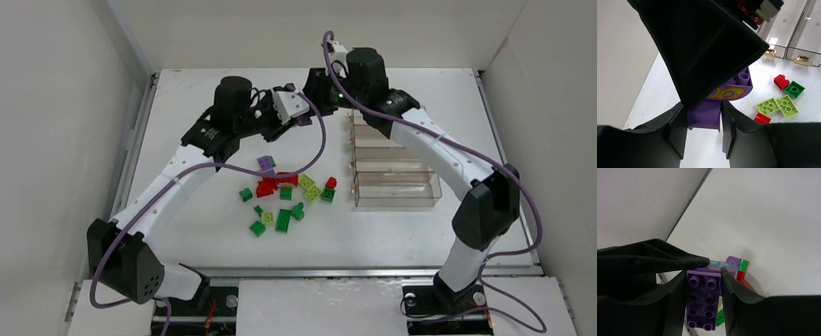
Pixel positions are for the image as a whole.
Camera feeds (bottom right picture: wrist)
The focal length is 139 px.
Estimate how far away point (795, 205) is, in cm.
36.3
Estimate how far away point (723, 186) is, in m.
0.53
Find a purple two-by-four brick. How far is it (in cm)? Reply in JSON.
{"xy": [703, 302], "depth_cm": 13.0}
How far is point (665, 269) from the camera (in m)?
0.14
